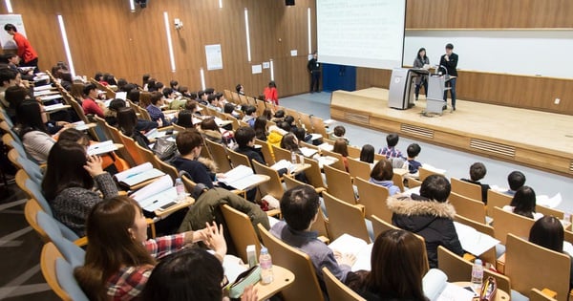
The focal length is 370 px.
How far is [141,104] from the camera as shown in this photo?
7.71 m

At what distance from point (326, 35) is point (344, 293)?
10539 mm

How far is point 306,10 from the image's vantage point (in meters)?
13.9

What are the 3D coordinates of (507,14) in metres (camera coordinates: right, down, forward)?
(5.54, -3.40, 9.19)

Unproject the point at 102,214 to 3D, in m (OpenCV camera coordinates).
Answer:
(-0.90, 0.31, 1.81)

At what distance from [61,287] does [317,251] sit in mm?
1281

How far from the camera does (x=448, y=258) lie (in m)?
2.43

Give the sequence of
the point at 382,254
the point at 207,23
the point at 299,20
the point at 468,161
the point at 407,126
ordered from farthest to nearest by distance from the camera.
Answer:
1. the point at 299,20
2. the point at 207,23
3. the point at 407,126
4. the point at 468,161
5. the point at 382,254

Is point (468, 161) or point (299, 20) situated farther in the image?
point (299, 20)

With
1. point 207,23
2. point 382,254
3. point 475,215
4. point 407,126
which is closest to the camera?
point 382,254

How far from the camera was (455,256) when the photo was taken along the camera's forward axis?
2.36 metres

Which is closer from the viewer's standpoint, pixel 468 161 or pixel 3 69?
pixel 3 69

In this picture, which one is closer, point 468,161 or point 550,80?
point 468,161

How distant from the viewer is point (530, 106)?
905cm

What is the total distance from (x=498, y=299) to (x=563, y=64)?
336 inches

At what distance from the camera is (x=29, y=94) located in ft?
17.1

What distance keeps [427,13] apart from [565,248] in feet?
31.0

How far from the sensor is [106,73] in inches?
401

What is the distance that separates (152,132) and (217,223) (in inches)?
128

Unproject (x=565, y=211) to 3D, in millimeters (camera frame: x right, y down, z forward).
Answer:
(3849, 842, 5055)

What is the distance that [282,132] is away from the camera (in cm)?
557

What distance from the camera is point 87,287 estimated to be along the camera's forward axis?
1.73 meters

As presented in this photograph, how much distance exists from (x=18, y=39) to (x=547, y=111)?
489 inches
